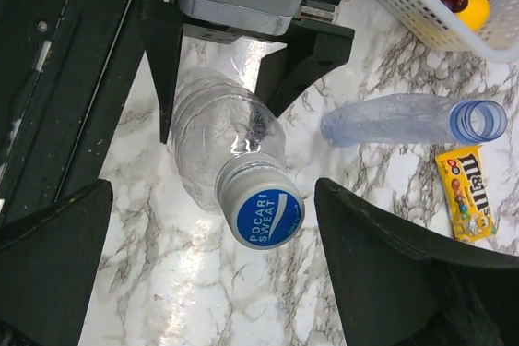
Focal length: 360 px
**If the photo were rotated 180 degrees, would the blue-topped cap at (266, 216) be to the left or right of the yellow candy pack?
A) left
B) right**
B

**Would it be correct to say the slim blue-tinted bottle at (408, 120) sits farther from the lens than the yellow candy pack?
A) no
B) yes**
A

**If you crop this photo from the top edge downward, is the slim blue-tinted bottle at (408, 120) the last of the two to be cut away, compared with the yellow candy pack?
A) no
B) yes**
A

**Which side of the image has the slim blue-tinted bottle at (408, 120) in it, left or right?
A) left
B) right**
B

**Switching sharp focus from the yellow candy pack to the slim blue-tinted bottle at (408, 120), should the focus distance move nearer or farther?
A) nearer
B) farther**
A

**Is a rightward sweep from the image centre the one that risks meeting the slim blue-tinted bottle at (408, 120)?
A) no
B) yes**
B

